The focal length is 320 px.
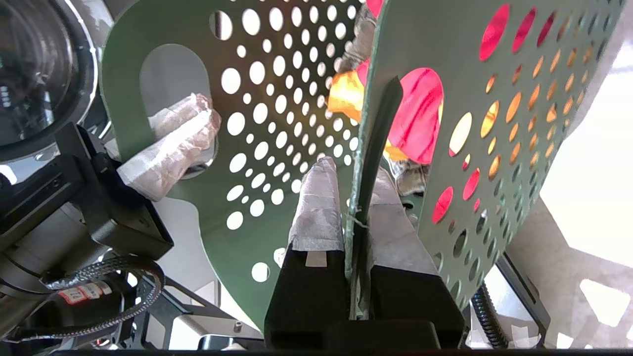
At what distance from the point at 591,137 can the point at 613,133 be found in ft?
0.090

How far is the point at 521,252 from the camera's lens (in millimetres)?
636

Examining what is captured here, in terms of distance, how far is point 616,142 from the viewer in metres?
0.501

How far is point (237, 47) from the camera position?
231 mm

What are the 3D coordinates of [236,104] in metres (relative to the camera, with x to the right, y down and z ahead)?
(-0.062, -0.058, 0.247)

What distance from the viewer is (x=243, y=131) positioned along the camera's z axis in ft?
0.862

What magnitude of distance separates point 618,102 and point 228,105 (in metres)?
0.589

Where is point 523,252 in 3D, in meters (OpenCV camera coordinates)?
(0.417, 0.149, 0.632)

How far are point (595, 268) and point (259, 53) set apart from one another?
68.7cm

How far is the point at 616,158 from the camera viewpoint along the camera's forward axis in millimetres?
508

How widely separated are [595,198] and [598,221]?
1.70 inches

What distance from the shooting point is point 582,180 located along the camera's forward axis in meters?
0.543

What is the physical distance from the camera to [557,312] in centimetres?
62.2

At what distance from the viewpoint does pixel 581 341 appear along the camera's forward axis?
610 millimetres

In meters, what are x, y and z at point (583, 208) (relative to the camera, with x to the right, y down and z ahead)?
(0.473, 0.052, 0.555)

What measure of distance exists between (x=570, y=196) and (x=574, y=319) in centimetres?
24.9

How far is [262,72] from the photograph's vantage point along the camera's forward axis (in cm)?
25.6
